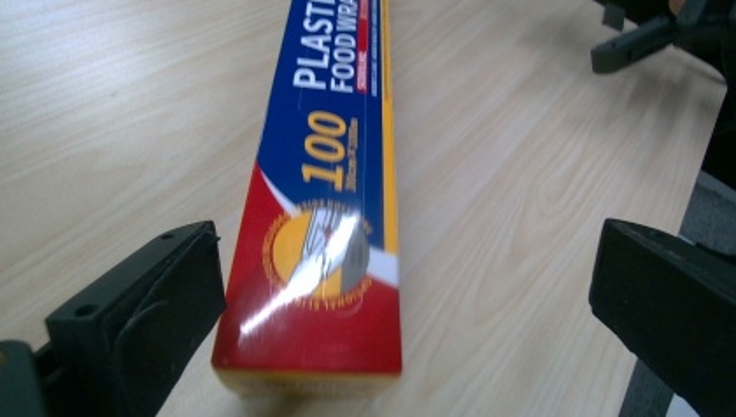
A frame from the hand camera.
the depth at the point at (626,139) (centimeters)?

27.6 centimeters or so.

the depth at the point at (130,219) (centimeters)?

17.0 centimeters or so.

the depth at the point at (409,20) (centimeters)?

30.2 centimeters or so.

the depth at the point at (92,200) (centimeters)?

17.1 centimeters or so.

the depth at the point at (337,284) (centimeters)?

12.5 centimeters or so.

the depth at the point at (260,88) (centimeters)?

23.0 centimeters or so.

